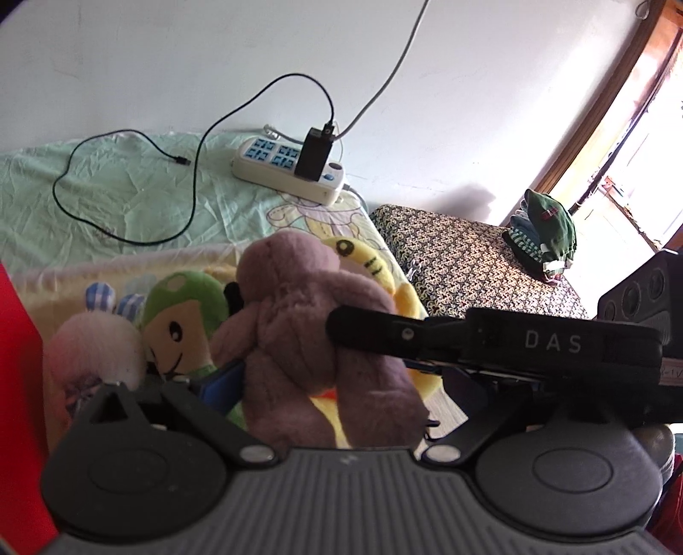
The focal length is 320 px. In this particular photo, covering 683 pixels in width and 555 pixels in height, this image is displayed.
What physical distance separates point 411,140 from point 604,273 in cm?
149.1

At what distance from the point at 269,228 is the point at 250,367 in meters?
0.278

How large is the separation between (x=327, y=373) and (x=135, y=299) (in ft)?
0.691

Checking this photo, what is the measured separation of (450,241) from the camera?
0.796m

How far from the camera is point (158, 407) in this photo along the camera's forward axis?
7.9 centimetres

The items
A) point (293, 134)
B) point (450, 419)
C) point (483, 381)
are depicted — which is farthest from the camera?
point (293, 134)

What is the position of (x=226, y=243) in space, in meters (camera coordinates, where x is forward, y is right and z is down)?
(0.334, -0.141, -0.045)

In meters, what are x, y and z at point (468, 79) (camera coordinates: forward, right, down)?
(0.592, 0.269, -0.474)

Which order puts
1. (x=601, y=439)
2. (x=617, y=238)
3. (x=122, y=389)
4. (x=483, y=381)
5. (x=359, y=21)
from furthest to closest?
1. (x=617, y=238)
2. (x=359, y=21)
3. (x=483, y=381)
4. (x=122, y=389)
5. (x=601, y=439)

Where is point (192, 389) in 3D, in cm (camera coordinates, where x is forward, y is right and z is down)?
(9.0, -5.2, 3.4)

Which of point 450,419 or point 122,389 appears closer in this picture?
point 122,389

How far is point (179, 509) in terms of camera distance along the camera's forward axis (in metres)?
0.038

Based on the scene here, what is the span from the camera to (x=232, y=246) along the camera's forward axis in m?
0.329

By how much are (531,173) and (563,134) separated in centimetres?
20.8

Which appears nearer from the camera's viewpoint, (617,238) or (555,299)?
(555,299)

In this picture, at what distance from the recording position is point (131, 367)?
164 mm

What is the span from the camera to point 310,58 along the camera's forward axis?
0.450m

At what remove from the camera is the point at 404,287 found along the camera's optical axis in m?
0.257

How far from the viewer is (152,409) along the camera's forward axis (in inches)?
3.06

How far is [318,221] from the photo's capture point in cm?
42.3

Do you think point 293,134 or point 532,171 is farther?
point 532,171

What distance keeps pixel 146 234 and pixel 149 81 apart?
0.292 meters

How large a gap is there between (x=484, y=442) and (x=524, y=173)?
116.0cm
